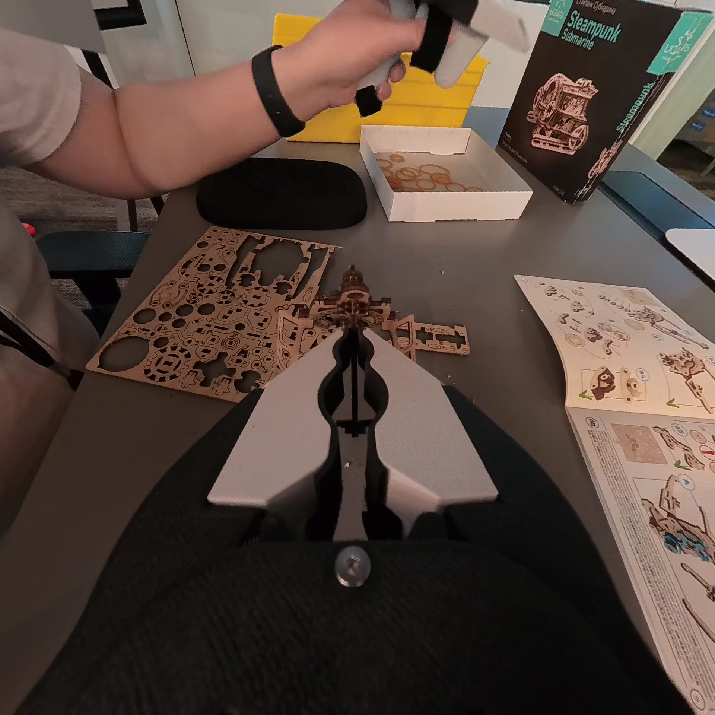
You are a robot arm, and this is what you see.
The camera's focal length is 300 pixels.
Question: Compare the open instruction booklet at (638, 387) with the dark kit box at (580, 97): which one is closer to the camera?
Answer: The open instruction booklet.

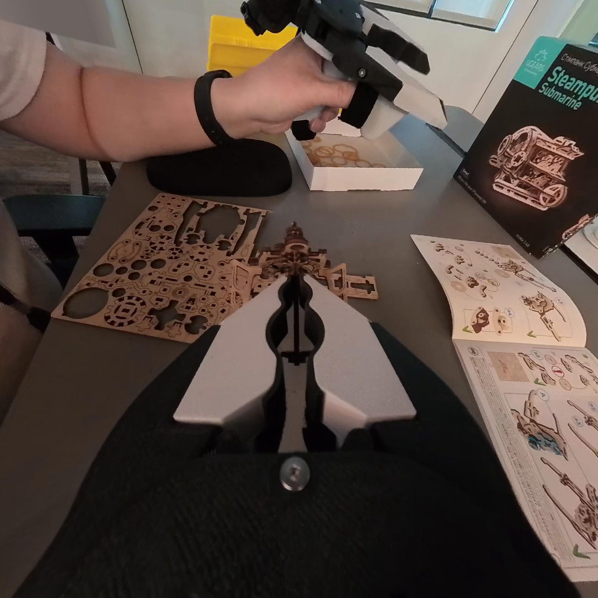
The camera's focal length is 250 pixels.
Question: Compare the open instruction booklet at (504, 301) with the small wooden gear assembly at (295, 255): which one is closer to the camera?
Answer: The small wooden gear assembly.

